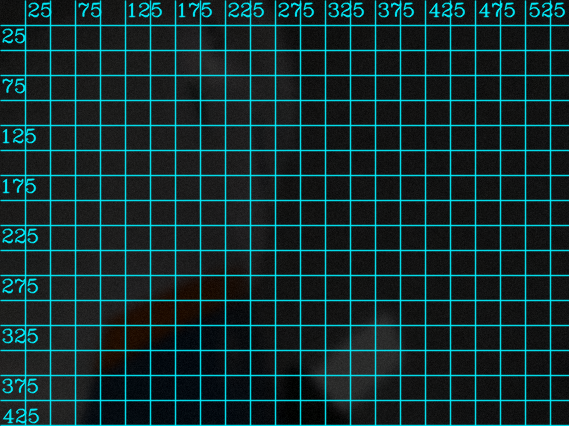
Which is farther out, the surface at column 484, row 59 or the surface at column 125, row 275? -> The surface at column 484, row 59.
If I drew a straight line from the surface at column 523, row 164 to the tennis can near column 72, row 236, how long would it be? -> ~21.4 cm.
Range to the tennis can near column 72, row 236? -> ~7.2 cm.
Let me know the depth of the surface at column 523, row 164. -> ~25.9 cm.
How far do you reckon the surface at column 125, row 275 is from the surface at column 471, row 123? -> ~20.3 cm.
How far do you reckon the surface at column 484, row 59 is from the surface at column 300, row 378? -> ~18.2 cm.
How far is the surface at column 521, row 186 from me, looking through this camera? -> ~26.1 cm.
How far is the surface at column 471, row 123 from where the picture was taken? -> ~25.4 cm.
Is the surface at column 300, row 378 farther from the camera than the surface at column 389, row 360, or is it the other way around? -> The surface at column 389, row 360.
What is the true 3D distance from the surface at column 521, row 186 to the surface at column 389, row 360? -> ~8.5 cm.
